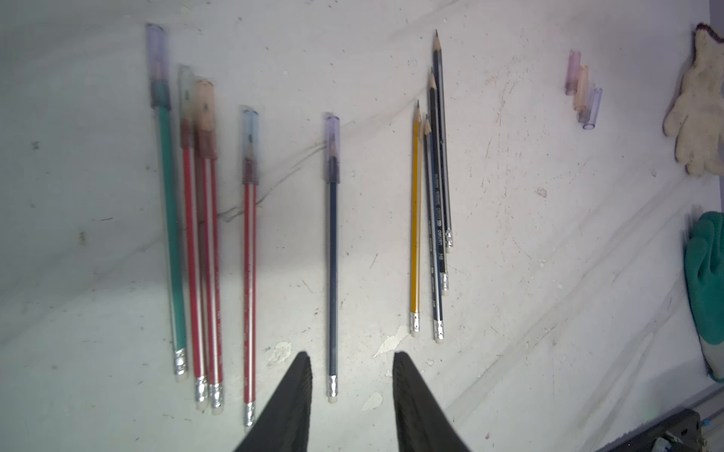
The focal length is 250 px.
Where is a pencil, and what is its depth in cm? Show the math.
Position in the image: (157, 52)
Opposite edges: (155, 24), (180, 380)
Size in pixels = sqrt((180 - 155)^2 + (380 - 24)^2) = 357 px
Real size ≈ 21.1 cm
Distance from the camera = focal length * real size / size in pixels = 250 * 21.1 / 357 = 14.8 cm
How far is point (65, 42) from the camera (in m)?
0.15
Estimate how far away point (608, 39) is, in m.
0.32
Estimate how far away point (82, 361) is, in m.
0.14
